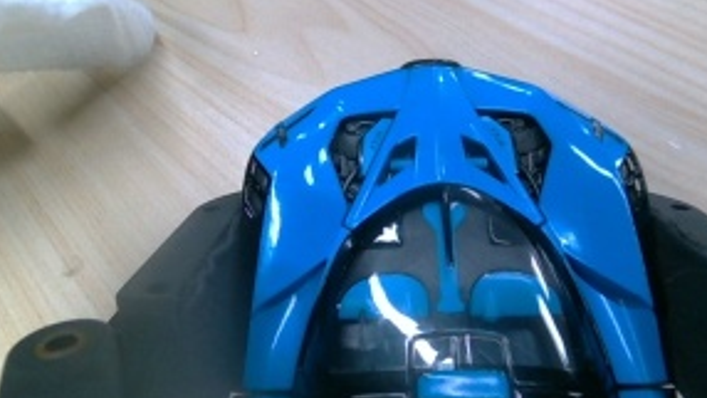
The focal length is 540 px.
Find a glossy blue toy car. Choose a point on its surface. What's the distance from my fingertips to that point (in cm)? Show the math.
Where the fingertips would meet: pixel (431, 234), depth: about 11.2 cm
Glossy blue toy car: pixel (453, 359), depth: about 6.8 cm
Ahead = object depth - fingertip depth = 6.8 - 11.2 = -4.4 cm
Right of the fingertips: about -0.1 cm
Down from the fingertips: about 1.3 cm
Straight-line distance = sqrt(ahead^2 + right^2 + down^2) = sqrt((-4.4)^2 + (-0.1)^2 + 1.3^2) = 4.6 cm
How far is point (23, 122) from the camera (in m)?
0.177
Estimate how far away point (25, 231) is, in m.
0.152
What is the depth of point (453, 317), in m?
0.070
